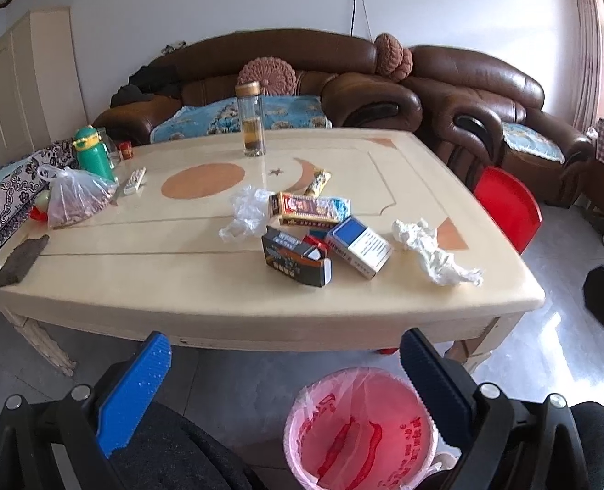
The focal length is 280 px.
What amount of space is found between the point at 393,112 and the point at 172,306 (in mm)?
1303

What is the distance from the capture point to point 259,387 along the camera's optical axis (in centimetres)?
70.0

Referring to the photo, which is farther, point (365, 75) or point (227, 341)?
point (365, 75)

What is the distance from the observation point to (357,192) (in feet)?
1.85

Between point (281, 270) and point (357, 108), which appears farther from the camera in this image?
point (357, 108)

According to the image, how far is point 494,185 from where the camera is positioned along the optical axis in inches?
26.27

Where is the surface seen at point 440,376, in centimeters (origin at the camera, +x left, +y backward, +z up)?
(-4.6, -7.6, -4.2)

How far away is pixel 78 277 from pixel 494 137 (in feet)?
6.09

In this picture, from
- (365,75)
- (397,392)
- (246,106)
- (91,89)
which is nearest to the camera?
(397,392)

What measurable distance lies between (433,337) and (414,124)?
1.21 m

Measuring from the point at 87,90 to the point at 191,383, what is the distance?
2.83m

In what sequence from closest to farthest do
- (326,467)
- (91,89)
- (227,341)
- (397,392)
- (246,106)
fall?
(227,341) → (397,392) → (326,467) → (246,106) → (91,89)

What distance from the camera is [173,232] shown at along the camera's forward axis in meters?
0.47

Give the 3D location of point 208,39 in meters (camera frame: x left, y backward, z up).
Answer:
(0.654, -1.581, 1.521)

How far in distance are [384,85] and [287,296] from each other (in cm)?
124.3

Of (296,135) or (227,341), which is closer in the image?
(227,341)

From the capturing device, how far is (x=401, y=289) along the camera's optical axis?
362mm

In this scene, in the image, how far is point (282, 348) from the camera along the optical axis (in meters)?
0.38

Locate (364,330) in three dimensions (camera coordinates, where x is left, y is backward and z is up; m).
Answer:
(-0.084, -0.354, -0.112)

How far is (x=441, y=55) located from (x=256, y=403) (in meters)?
2.29

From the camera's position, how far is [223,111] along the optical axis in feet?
4.45

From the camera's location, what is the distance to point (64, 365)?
62.7 centimetres

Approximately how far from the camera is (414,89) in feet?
4.93
